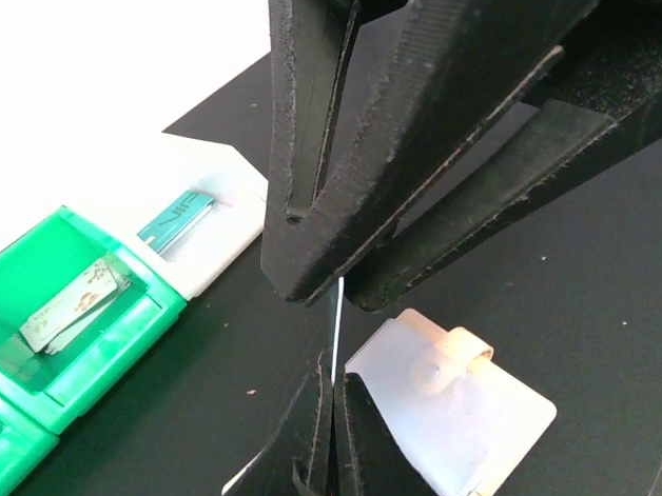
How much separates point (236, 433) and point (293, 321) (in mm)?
84

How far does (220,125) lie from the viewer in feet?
1.960

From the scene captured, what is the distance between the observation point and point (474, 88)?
5.1 centimetres

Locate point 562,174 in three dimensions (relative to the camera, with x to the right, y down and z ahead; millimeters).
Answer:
(42, -13, 75)

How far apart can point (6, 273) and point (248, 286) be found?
226mm

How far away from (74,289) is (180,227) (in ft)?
0.382

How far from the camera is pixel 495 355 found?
0.775ft

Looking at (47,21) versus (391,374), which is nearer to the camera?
(391,374)

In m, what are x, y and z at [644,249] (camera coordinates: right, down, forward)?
(0.191, 0.001, 0.249)

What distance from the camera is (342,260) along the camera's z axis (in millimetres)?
74

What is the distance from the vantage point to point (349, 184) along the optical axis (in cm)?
6.5

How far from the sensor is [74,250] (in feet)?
1.333

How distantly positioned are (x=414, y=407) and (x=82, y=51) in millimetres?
638

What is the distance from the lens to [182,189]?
18.88 inches

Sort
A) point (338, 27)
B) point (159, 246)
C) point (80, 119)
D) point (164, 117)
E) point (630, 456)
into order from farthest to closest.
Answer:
point (164, 117) > point (80, 119) > point (159, 246) > point (630, 456) > point (338, 27)

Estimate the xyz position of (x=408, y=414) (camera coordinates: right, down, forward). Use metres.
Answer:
(0.042, 0.091, 0.224)

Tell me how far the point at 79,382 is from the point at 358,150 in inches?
11.89

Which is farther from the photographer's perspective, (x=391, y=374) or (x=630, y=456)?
(x=391, y=374)

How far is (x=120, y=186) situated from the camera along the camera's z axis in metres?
0.426

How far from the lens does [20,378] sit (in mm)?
280

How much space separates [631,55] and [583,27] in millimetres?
11

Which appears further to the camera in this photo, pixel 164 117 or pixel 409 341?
pixel 164 117

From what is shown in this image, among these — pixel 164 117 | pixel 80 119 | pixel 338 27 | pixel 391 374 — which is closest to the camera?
pixel 338 27
